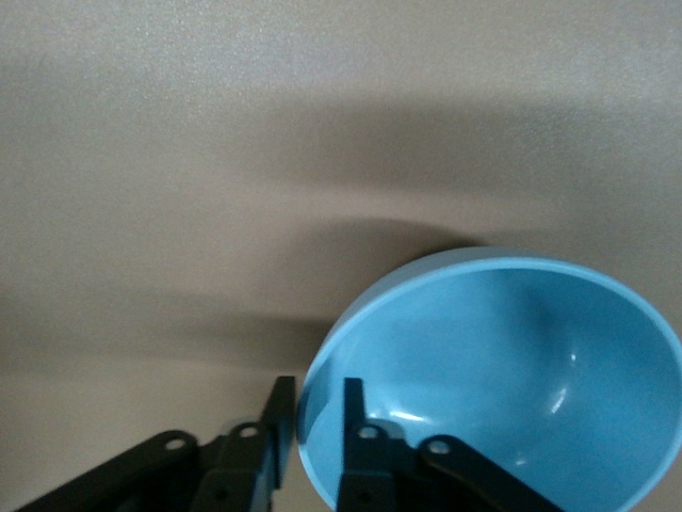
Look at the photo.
- Quick one: depth of the point at (579, 429)?
- It's roughly 162 millimetres from the lens.
- Tell me whether the point at (344, 481) is closer to the camera than the point at (134, 253). Return a boolean.
- true
- What's the distance to the point at (353, 90) from the camera position?
- 153 millimetres, roughly.
- Determine the additional camera distance of the point at (290, 464) over the point at (171, 254).
- 40 millimetres behind.
- Find the depth of the point at (417, 255).
- It's 174 millimetres away.
